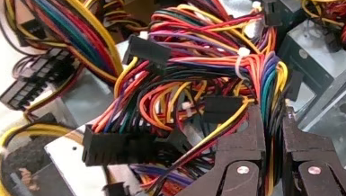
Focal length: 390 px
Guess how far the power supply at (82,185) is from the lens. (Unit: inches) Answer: 9.9
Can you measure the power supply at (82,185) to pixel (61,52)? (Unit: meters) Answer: 0.090
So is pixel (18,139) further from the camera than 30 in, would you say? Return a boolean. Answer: False
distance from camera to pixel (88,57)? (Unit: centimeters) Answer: 27.2
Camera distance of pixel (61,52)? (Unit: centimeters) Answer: 28.1
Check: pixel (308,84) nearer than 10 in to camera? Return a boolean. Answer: False
